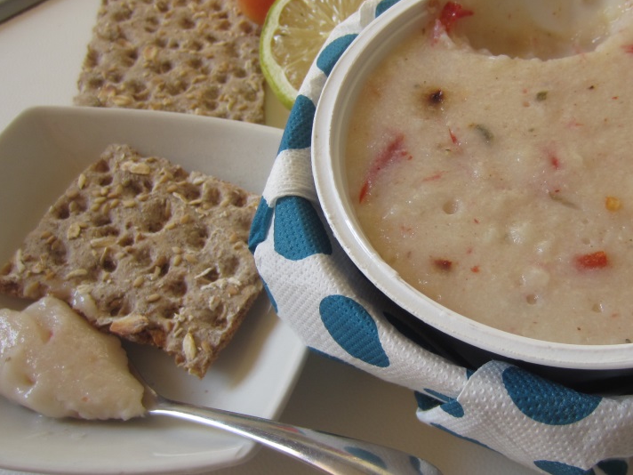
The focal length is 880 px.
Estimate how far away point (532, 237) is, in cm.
16.0
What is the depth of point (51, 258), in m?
0.220
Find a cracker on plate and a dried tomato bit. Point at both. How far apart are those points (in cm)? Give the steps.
Cracker on plate: pixel (146, 256), depth ≈ 21.9 cm
Dried tomato bit: pixel (382, 164), depth ≈ 17.1 cm
Offset in the image plane ≈ 6.5 cm
Depth offset = 21.9 - 17.1 = 4.8 cm
Distance = sqrt(offset in the image plane^2 + depth offset^2) = sqrt(6.5^2 + 4.8^2) = 8.1 cm
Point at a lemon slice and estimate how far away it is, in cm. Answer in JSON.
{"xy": [318, 16], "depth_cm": 25.6}
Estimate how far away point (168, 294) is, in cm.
21.1
